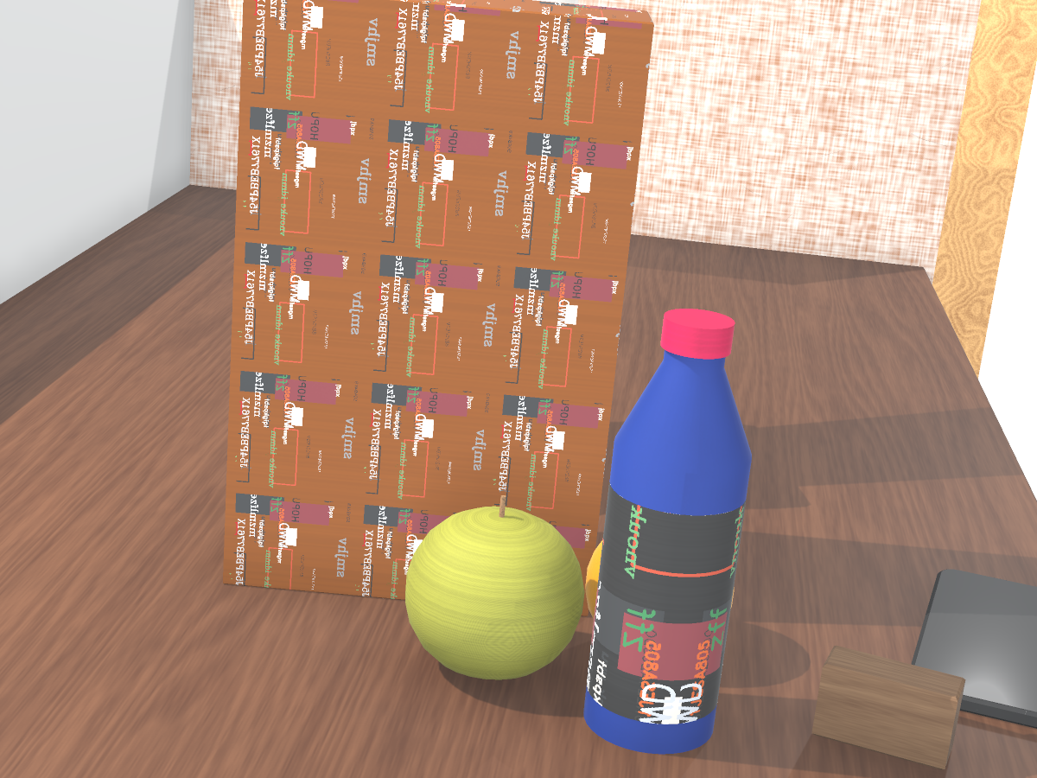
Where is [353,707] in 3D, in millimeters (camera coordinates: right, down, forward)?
(-74, 143, 750)

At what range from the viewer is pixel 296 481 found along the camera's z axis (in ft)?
2.748

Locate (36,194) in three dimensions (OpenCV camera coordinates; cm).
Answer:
(-38.4, -15.5, 132.9)

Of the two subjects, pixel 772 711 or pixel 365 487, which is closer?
pixel 772 711

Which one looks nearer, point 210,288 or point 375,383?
point 375,383

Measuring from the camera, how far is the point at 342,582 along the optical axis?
854 mm

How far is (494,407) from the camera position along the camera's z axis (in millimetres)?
823

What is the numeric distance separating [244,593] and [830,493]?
0.397 metres

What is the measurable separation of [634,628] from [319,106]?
0.922 feet

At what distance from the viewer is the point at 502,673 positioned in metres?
0.762

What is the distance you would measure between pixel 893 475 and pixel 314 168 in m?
0.489

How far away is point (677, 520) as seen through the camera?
70.0 centimetres

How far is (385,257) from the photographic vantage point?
0.800 meters

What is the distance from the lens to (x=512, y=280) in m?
0.802

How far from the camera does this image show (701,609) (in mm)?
716

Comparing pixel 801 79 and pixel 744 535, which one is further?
pixel 801 79

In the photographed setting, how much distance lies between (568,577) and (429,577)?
64 mm
